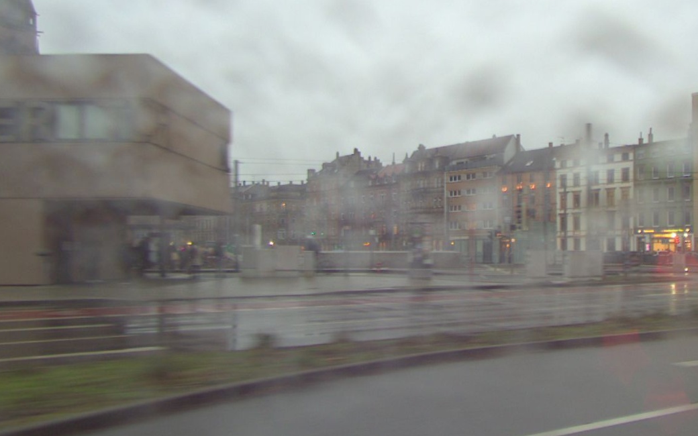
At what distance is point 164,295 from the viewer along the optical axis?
19629mm

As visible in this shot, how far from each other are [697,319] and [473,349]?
5.74m

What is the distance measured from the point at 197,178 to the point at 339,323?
764 inches

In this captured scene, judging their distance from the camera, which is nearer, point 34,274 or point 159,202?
point 34,274

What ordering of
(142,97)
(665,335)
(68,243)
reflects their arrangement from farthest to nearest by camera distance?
(68,243) → (142,97) → (665,335)

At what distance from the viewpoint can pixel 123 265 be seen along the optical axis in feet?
83.0

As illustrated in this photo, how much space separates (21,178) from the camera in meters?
23.5

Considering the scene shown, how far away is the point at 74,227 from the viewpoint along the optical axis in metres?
25.5

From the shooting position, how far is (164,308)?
48.9ft

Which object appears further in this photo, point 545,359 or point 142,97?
point 142,97

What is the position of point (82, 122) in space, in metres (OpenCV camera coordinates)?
(-8.95, -3.10, 23.67)

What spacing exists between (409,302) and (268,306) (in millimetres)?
6663

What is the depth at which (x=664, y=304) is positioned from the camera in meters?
12.9

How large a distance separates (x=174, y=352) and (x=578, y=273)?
73.7 ft

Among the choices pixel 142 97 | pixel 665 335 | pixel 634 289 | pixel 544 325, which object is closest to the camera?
pixel 665 335

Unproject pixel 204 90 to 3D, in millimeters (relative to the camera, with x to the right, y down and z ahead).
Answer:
(-6012, -5180, 28992)

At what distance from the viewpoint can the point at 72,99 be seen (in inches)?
932

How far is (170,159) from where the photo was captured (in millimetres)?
25111

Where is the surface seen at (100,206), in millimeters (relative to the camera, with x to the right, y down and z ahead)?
(-9717, -384, 27396)

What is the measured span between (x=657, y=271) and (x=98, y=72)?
24.9m

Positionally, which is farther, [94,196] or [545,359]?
[94,196]

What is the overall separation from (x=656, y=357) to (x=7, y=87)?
2267cm

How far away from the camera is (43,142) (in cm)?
2346
